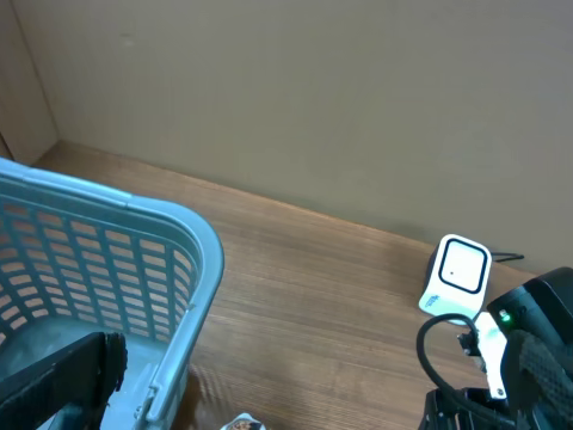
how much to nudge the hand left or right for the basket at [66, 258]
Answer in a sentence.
For the fingers to line up with the basket at [66, 258], the hand should shift 26.9cm to the left.
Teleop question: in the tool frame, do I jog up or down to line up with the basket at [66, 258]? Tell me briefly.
Go down.
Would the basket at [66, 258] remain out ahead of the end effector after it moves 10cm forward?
yes
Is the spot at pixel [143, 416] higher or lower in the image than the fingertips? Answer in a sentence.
The spot at pixel [143, 416] is lower in the image.
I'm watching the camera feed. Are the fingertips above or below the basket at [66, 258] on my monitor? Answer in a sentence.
The fingertips appear below the basket at [66, 258] in the 2D image.
